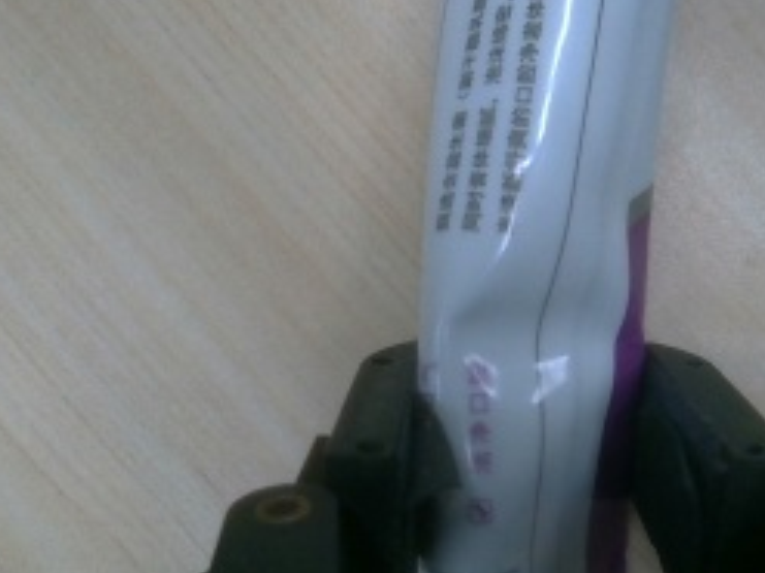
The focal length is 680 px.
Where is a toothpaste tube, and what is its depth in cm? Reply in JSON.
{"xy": [552, 44], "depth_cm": 7.0}
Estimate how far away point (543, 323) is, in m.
0.07
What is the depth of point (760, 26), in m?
0.11
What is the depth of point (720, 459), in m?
0.07
